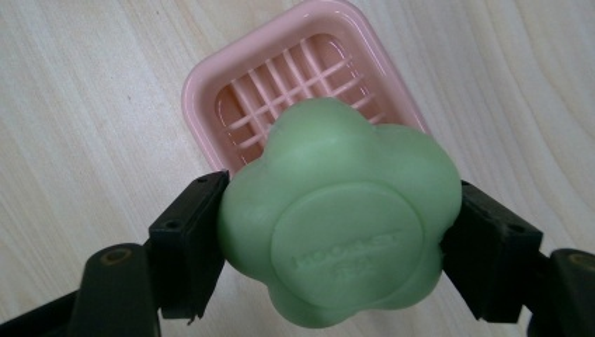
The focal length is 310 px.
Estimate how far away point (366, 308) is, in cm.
7.6
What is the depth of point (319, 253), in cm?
7.0
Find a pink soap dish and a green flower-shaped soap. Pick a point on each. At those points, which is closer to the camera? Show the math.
Pink soap dish: pixel (295, 77), depth ≈ 13.9 cm
Green flower-shaped soap: pixel (340, 219), depth ≈ 6.8 cm
Depths: 6.8 < 13.9
Answer: green flower-shaped soap
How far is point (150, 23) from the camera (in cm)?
15.5
